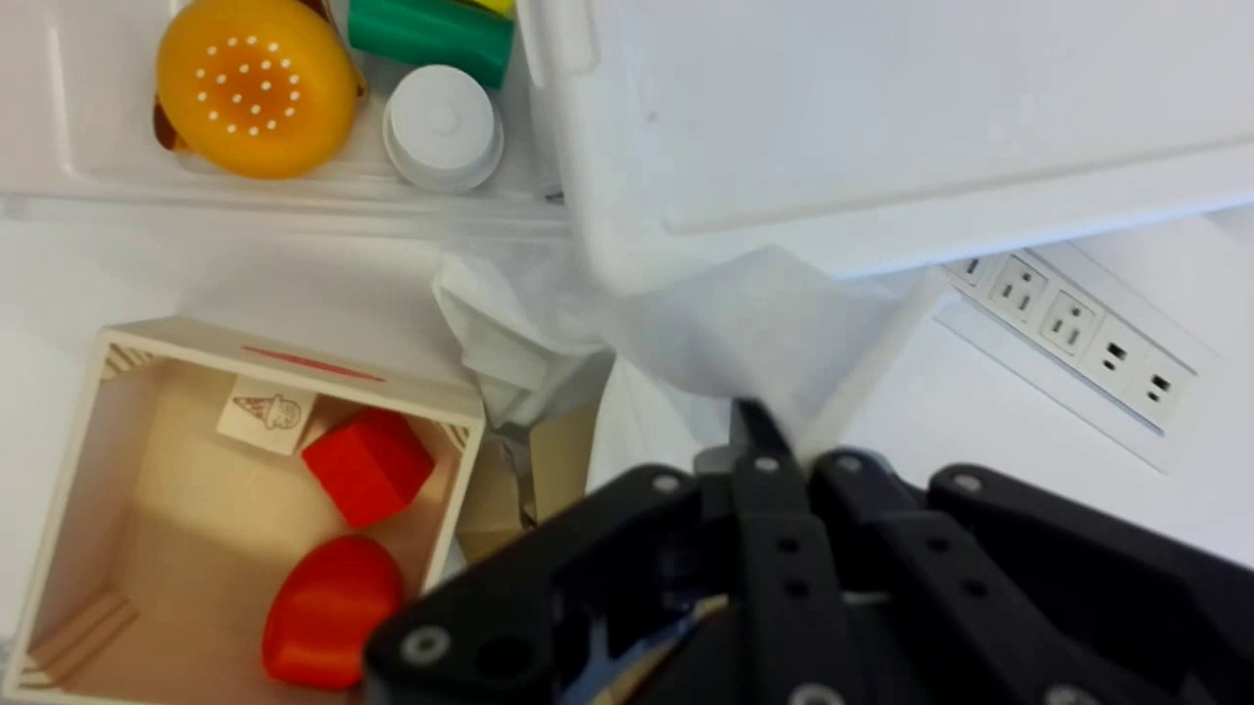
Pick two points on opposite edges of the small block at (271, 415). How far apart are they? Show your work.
True span ≈ 3.1 cm
Edges: (228, 400), (304, 427)
Span in the image = sqrt((304 - 228)^2 + (427 - 400)^2) = 81 px
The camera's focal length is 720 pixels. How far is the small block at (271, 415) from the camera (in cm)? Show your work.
Distance = focal length * true span / span in the image = 720 * 3.1 / 81 = 27.6 cm
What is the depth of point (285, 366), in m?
0.271
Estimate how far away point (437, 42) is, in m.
0.281
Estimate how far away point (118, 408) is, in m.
0.274
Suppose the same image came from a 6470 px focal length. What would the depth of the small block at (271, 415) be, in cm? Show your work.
Distance = focal length * true span / span in the image = 6470 * 3.1 / 81 = 247.6 cm
